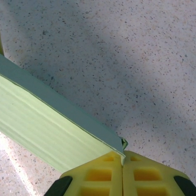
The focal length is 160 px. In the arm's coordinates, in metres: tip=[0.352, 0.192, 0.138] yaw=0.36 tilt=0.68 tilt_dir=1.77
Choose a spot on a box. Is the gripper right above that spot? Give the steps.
Box: at (42, 122)
Where the gripper would land: (109, 144)
Gap right in the image ≈ -0.053 m
Gap up in the image ≈ 0.022 m
Image right, in the arm's axes = (cos(yaw), sin(yaw)) = (cos(0.36), sin(0.36)) = (0.936, 0.352)
Image up, in the arm's axes = (-sin(yaw), cos(yaw)) = (-0.352, 0.936)
Move = gap right · image right + gap up · image up = -0.053 · (0.936, 0.352) + 0.022 · (-0.352, 0.936) = (-0.057, 0.002) m
Goal = tip + move = (0.352, 0.192) + (-0.057, 0.002) = (0.295, 0.194) m
Distance to move = √((-0.057)² + 0.002²) = 0.057 m
Lined up (within 0.02 m)? 0.057 ≥ 0.02, so no
